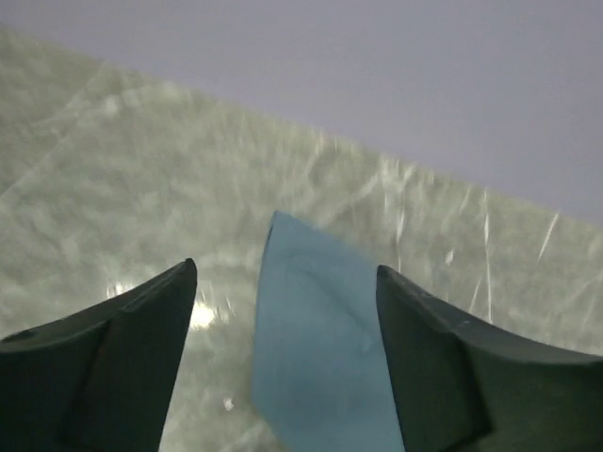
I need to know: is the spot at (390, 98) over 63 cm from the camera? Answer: no
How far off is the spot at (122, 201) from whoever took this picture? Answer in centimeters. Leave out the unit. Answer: 33.4
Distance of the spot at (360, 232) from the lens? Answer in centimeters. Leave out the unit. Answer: 36.6
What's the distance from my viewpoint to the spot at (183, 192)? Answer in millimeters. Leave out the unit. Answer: 346
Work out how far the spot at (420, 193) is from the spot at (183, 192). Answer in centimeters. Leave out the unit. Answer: 24.1
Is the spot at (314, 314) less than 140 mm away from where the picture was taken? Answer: no
